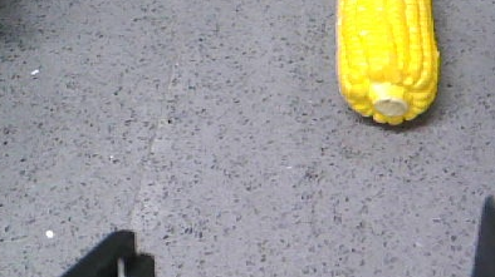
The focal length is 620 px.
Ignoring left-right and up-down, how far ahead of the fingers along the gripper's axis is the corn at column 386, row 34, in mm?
193 millimetres
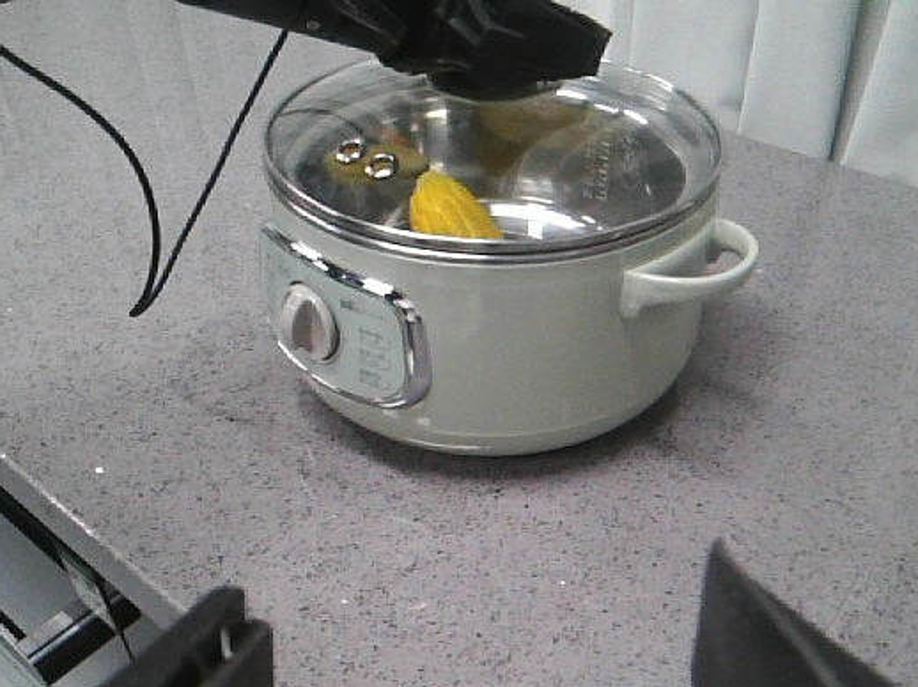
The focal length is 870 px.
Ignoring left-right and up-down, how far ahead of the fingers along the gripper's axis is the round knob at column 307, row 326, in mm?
308 millimetres
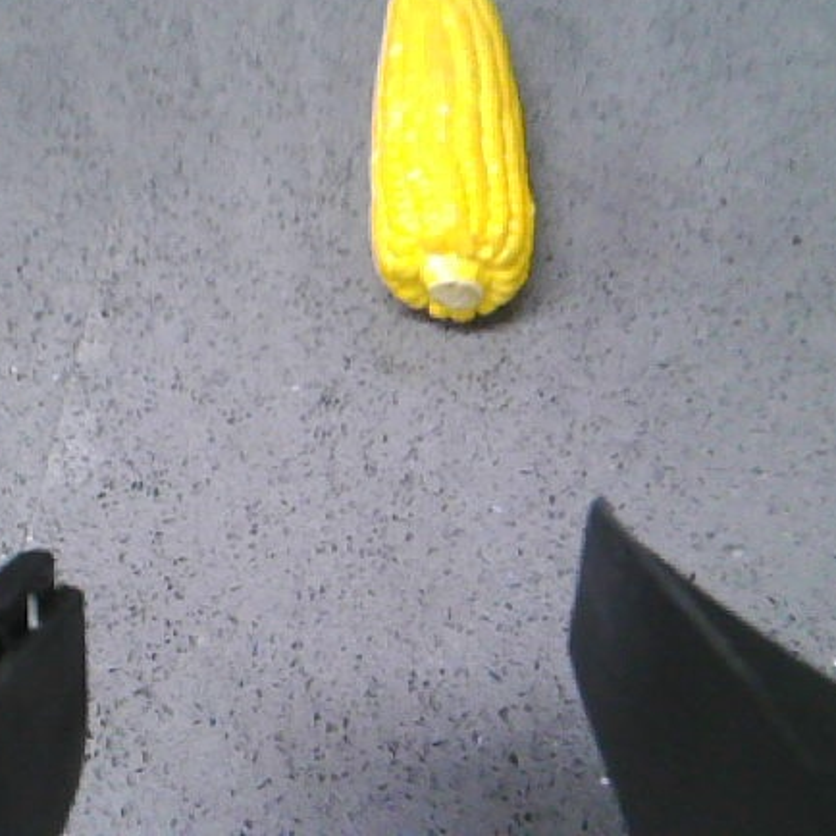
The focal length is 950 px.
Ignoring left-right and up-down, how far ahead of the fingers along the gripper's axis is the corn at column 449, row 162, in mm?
193 millimetres
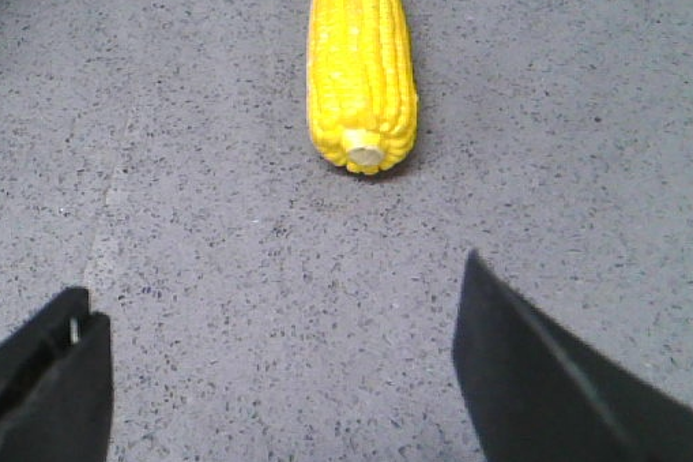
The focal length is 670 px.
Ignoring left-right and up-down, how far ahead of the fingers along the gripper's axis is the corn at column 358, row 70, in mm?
195 millimetres
